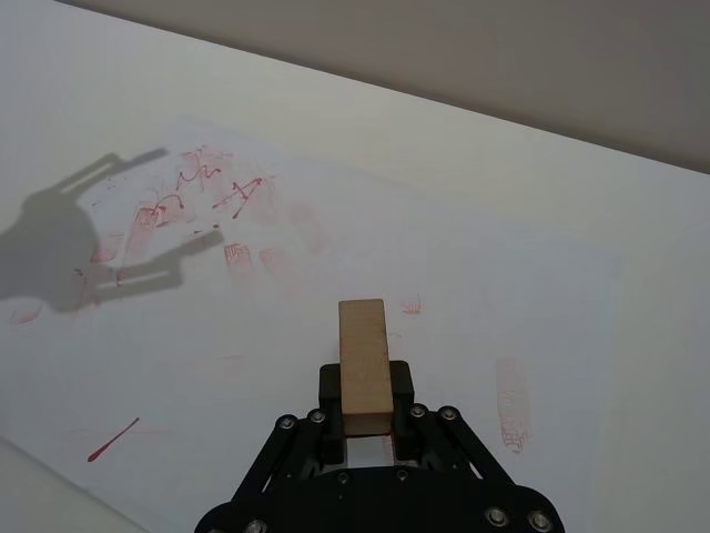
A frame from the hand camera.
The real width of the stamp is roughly 1.8 cm.
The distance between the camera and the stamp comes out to 15.9 cm.
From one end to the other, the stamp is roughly 5.0 cm.
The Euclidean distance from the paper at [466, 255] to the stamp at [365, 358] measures 8.6 cm.
